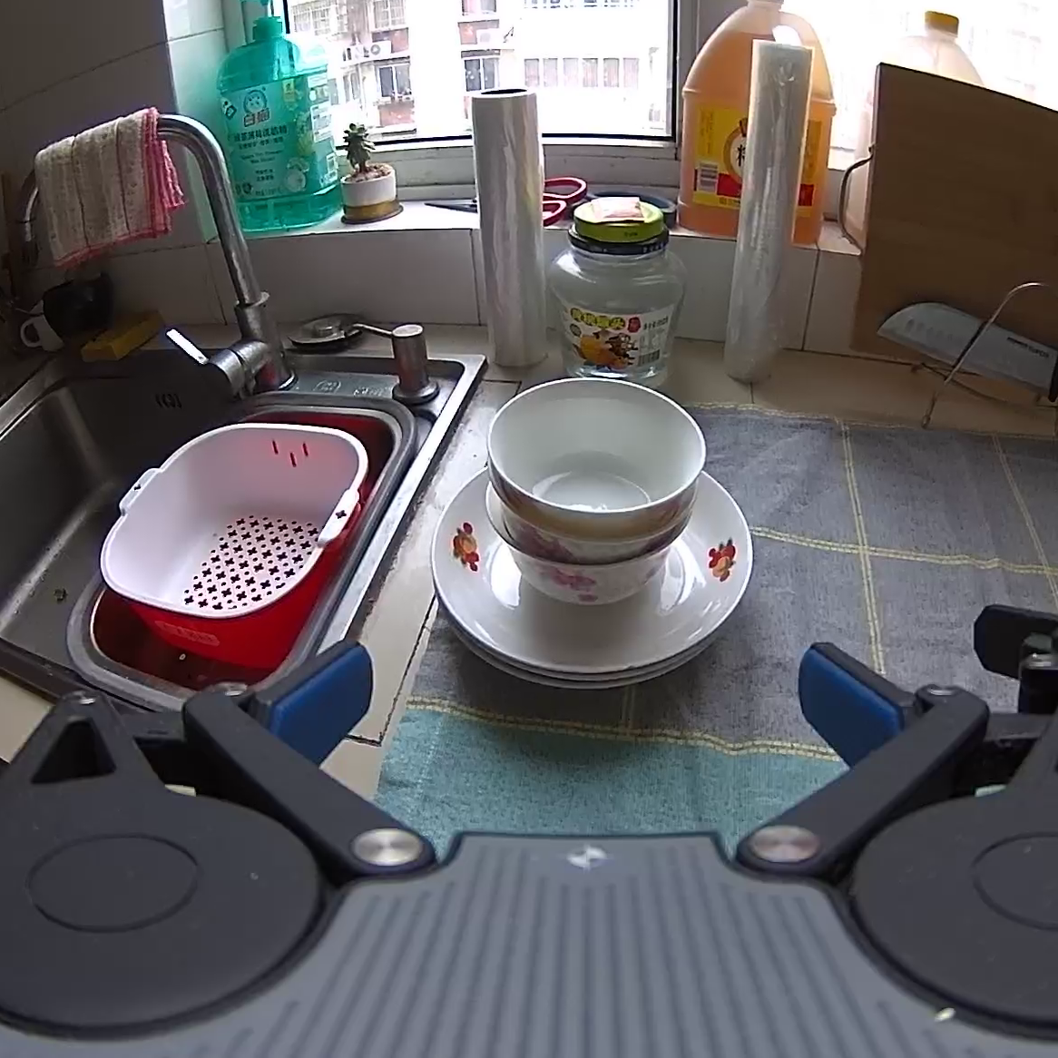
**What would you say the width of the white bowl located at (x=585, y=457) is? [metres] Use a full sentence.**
Edge to edge, the white bowl located at (x=585, y=457) spans 0.107 meters.

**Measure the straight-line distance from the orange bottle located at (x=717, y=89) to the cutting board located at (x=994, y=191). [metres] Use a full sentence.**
The 3D distance between the orange bottle located at (x=717, y=89) and the cutting board located at (x=994, y=191) comes to 0.256 meters.

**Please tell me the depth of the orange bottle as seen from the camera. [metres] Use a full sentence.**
The distance between the lens and the orange bottle is 0.509 meters.

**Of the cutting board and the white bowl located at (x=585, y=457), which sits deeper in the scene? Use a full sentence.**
Between the white bowl located at (x=585, y=457) and the cutting board, the one that lies farther from the camera is the cutting board.

